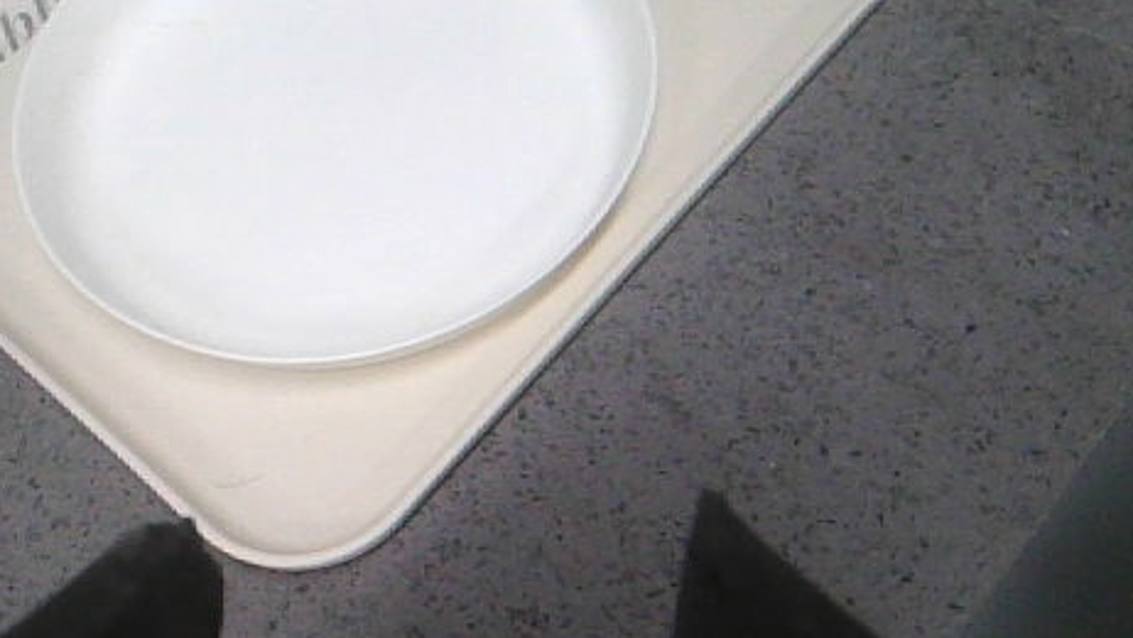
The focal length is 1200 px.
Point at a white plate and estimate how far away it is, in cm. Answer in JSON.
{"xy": [327, 114], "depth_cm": 35.9}
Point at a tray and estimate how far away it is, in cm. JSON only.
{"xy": [293, 465], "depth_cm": 30.9}
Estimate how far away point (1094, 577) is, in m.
0.275
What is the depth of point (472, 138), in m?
0.348
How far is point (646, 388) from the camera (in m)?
0.309
